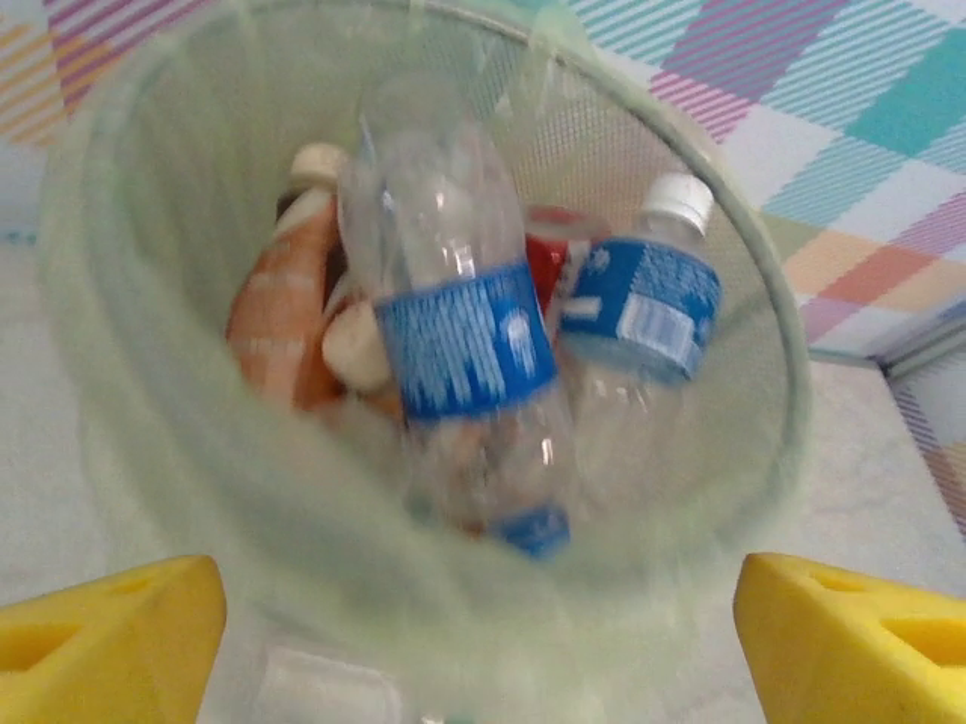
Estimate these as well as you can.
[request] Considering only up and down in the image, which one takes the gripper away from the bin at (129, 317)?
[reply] down
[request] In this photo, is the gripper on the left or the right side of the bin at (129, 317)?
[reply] right
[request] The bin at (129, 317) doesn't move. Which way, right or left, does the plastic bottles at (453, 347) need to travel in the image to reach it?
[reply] left
